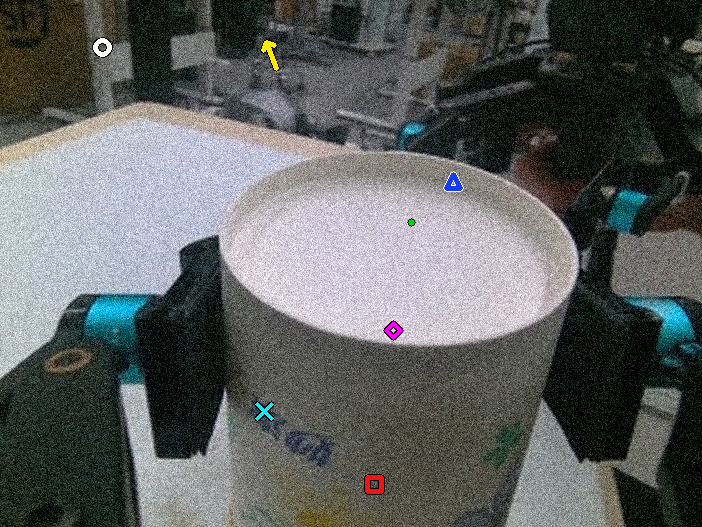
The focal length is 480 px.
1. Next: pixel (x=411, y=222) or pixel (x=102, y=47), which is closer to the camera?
Pixel (x=411, y=222)
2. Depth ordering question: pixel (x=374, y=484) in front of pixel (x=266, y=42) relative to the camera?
Yes
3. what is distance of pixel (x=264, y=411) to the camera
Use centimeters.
7.8 centimeters
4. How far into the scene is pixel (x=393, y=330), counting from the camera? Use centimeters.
7.0 centimeters
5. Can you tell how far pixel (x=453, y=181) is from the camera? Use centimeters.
10.2 centimeters
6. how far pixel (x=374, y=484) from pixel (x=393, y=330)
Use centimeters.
2.6 centimeters
